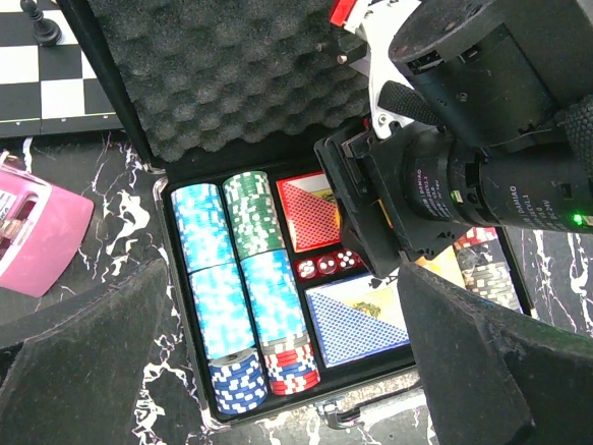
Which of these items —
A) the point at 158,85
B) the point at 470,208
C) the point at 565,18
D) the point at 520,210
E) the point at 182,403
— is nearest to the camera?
the point at 565,18

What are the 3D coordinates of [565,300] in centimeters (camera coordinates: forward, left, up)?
(39.9, -26.8, -7.8)

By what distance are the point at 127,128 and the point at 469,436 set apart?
9.55 inches

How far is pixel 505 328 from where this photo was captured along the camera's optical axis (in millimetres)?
84

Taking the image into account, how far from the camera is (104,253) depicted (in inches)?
13.54

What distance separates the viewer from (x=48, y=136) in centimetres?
35.3

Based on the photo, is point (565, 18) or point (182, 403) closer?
point (565, 18)

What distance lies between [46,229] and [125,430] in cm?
23.2

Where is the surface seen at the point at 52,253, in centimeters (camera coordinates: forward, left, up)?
(30.8, 19.3, -2.4)

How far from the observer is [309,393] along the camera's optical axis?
1.013 feet

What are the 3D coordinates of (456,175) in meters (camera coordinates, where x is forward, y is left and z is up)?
(0.199, -0.079, 0.023)

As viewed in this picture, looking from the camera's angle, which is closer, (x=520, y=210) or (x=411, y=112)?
(x=520, y=210)

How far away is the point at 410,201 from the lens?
23.5 cm

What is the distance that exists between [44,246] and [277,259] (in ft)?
0.58

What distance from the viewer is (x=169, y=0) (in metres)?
0.17

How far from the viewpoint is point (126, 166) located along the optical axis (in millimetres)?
361

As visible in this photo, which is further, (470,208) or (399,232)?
(399,232)

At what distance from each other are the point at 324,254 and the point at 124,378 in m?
0.25

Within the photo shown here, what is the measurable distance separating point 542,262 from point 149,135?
388 millimetres

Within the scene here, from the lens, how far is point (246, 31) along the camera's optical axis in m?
0.21

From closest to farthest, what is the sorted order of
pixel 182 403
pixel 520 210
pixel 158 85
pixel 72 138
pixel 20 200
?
pixel 520 210
pixel 158 85
pixel 20 200
pixel 182 403
pixel 72 138

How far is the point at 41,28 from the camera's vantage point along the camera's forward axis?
34.1cm

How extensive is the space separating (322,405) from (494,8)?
0.30 meters
